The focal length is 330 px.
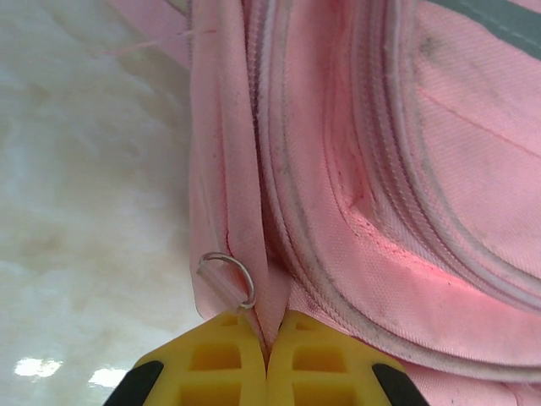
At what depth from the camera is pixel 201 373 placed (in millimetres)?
62

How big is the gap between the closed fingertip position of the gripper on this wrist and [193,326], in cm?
12.5

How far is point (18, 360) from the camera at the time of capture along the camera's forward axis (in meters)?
0.176

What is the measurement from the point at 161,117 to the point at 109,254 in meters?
0.086

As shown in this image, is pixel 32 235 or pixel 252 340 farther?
pixel 32 235

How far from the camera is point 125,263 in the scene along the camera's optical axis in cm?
19.3

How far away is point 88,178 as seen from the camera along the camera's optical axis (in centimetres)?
18.8

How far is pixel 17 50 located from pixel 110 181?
85 millimetres

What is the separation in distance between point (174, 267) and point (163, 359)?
0.461 feet

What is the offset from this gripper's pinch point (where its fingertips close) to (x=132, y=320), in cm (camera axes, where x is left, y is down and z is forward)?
(7.8, 3.3, 10.0)

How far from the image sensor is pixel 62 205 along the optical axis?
0.184 m

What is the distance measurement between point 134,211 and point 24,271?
65mm

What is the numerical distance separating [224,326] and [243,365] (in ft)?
0.055

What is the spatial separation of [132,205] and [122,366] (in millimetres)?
93

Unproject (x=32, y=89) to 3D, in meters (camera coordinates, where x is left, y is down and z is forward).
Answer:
(0.128, -0.064, 0.181)

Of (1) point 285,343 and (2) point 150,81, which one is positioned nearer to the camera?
(1) point 285,343

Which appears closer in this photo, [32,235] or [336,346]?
[336,346]

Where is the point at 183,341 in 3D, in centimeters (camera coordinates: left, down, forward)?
(1.8, 3.0, 7.3)

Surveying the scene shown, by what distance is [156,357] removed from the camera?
6.6 centimetres

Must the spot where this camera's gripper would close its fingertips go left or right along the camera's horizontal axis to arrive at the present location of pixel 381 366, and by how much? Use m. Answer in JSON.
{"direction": "right", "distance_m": 0.022}

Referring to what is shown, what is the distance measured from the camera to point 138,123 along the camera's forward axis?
0.645 ft

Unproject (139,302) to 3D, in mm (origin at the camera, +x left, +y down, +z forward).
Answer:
(74, 57, 195)

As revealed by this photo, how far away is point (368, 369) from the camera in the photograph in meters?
0.062

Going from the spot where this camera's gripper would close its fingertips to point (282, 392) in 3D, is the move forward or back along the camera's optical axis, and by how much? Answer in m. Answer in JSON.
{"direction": "back", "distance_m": 0.037}

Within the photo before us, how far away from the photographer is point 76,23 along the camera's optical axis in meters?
0.188
